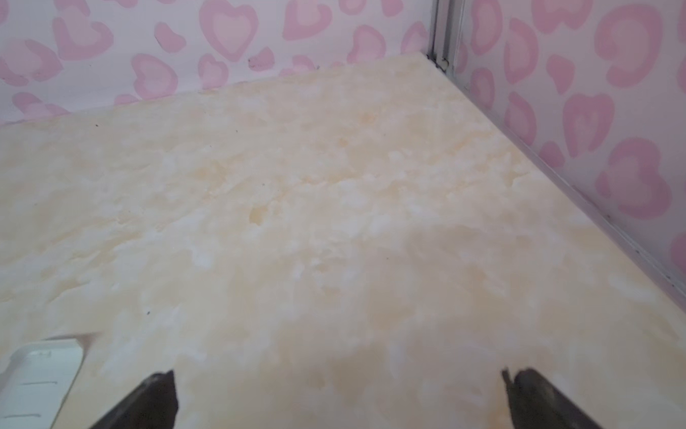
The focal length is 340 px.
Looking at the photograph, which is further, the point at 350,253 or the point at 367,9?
the point at 367,9

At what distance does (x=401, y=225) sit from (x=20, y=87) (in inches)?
20.21

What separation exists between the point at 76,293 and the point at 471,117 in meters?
0.368

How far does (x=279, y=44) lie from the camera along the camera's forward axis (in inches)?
18.28

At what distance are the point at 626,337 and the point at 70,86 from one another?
613 millimetres

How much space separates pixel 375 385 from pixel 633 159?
276mm

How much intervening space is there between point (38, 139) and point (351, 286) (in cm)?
41.0

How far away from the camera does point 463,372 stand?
18.8cm

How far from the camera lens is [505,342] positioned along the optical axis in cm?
19.7

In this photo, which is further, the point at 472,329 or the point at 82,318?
the point at 82,318

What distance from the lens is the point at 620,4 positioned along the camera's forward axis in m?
0.267

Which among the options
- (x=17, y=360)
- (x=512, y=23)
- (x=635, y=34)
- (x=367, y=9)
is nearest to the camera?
(x=17, y=360)

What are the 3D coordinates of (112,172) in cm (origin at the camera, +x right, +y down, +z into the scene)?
(-22.7, -3.9, 33.2)

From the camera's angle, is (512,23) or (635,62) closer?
(635,62)

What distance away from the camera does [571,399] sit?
177 millimetres

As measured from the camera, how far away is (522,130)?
15.84 inches

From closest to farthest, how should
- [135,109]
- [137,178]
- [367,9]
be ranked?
[137,178] → [135,109] → [367,9]

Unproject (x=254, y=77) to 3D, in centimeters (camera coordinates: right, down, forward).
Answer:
(-12.9, -18.7, 48.4)

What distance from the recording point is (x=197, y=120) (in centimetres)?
38.7

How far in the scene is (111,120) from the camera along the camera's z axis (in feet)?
1.312

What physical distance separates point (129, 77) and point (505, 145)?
1.545ft

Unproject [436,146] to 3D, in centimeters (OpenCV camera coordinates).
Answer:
(8.9, -6.1, 32.4)

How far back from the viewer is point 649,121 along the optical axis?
10.49 inches
